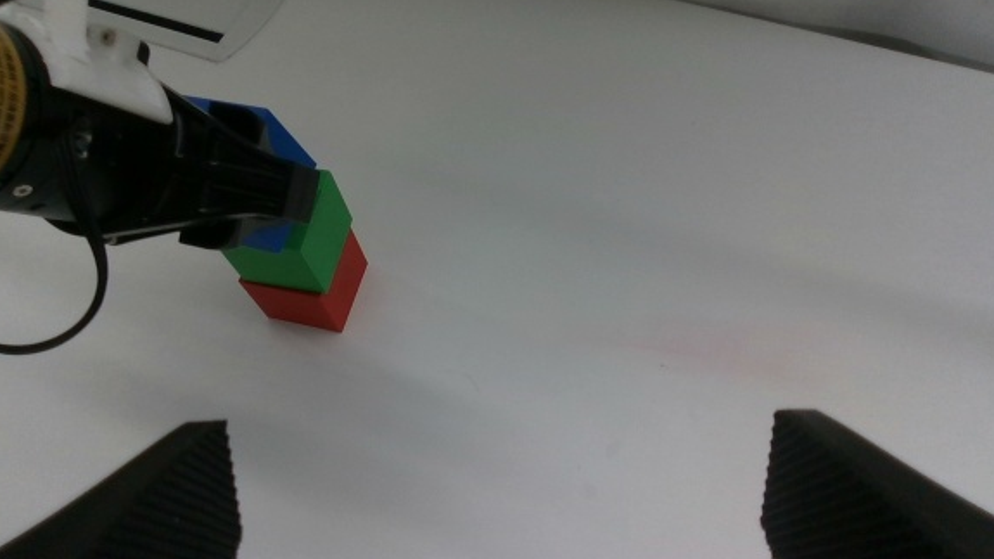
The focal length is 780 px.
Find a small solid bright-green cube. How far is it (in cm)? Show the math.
Location: (299, 269)
Edge pixels: (262, 282), (348, 211)
Apparent span = √((348 − 262)² + (282 − 211)²) = 112 px
Real span ≈ 6.3 cm
Depth = focal length × real span ÷ apparent span = 780 × 6.3 ÷ 112 = 43.9 cm
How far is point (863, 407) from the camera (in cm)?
42.0
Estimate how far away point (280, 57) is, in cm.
58.4
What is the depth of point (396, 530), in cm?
41.4
